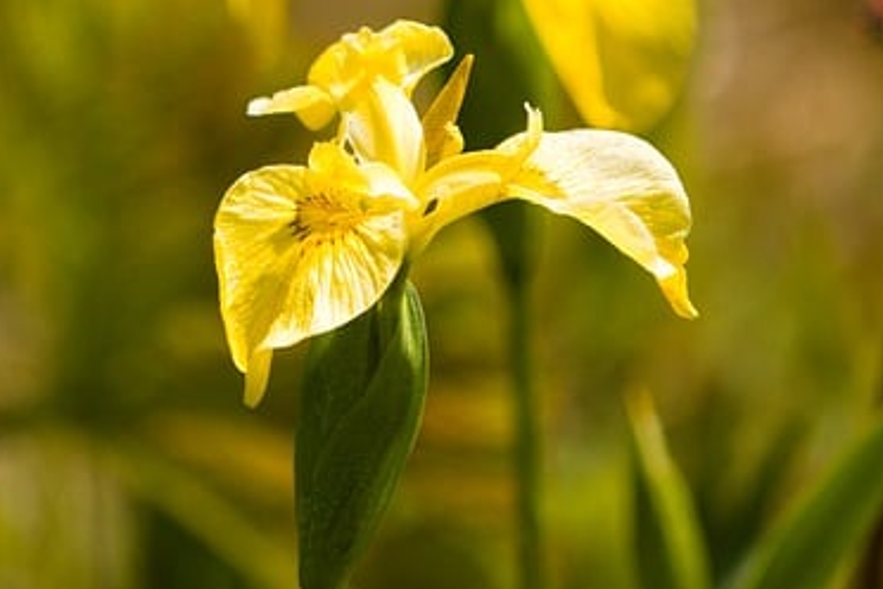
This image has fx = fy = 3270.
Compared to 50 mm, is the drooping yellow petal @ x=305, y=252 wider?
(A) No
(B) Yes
A

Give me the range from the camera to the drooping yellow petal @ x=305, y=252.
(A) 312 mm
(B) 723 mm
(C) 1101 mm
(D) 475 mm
D

